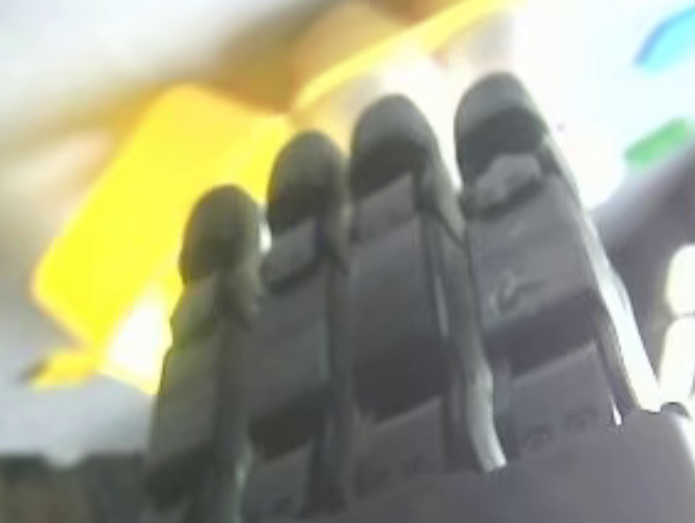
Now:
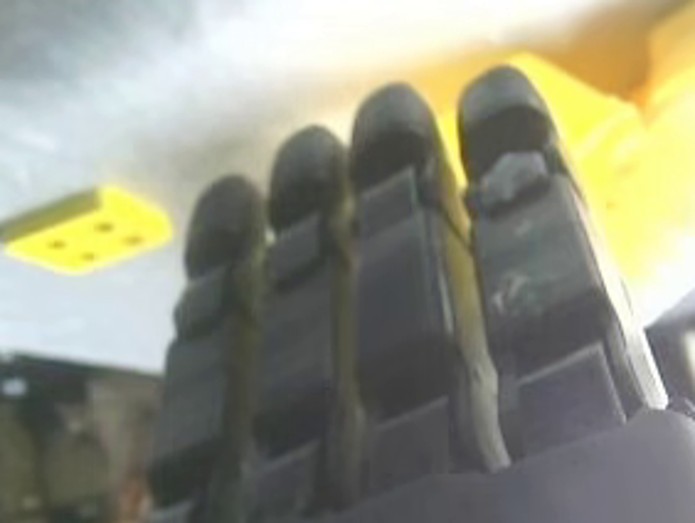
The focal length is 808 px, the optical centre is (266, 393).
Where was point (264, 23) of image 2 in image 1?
out of view
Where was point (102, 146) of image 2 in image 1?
out of view
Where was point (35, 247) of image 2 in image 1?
out of view
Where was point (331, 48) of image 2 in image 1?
out of view
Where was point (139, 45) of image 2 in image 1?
out of view
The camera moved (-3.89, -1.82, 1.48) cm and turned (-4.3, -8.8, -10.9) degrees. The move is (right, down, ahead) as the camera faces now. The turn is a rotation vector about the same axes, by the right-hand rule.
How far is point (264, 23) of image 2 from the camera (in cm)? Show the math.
Same point in image 1: out of view, so can't triangulate
Depth by eye ~ 18.3 cm
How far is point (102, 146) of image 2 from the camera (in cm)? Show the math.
Same point in image 1: out of view, so can't triangulate
Depth by eye ~ 22.1 cm
